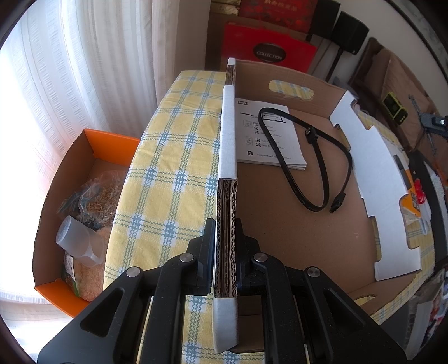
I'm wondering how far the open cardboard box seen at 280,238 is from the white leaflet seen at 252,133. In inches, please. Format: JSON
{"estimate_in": 4.3}
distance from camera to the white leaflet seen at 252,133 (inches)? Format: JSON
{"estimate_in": 6.9}
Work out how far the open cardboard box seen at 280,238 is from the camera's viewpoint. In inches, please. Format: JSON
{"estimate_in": 5.0}
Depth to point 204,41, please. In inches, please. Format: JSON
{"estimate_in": 14.3}
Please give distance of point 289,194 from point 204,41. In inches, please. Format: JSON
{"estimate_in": 18.3}
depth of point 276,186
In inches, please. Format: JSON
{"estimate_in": 5.9}
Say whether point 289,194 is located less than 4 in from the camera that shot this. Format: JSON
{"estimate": false}
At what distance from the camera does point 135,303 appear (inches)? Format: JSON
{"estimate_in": 2.0}
